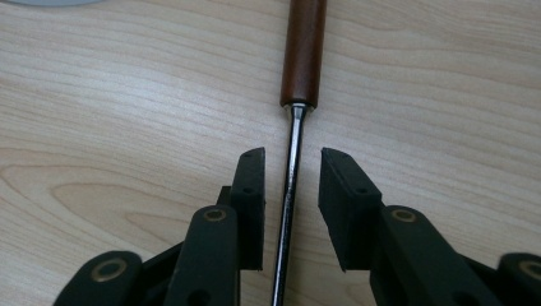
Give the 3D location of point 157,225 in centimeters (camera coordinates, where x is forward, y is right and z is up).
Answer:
(13.1, -5.3, -3.4)

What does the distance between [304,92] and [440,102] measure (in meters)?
0.070

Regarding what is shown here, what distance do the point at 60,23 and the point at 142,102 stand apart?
0.206 ft

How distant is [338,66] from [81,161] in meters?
0.136

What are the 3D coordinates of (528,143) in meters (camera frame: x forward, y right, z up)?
(0.133, 0.125, 0.005)

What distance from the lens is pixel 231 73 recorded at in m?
0.140

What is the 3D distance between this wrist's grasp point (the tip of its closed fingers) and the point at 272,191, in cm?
2.4

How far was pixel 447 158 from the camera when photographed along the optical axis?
133 mm

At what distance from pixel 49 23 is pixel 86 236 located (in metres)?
0.112

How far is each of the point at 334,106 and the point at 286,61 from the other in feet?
0.110

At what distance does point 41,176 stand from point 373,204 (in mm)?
152

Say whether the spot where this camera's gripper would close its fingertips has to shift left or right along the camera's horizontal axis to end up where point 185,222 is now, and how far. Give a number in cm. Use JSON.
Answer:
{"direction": "left", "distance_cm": 4.9}

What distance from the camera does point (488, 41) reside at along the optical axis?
0.140m

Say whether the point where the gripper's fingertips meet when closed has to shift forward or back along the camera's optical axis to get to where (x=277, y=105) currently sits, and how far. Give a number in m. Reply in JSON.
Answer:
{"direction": "forward", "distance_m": 0.025}

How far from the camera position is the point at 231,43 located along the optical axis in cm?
14.1

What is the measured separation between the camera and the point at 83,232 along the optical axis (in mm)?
131

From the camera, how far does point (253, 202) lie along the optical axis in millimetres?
73

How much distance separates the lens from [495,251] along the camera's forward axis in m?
0.128

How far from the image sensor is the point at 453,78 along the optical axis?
0.138 m

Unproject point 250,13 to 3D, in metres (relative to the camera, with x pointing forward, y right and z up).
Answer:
(0.143, -0.010, 0.072)

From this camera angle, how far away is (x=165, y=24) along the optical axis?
0.143 m

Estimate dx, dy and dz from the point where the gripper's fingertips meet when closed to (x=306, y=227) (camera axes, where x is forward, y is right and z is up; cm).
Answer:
(1.8, 0.8, -2.8)
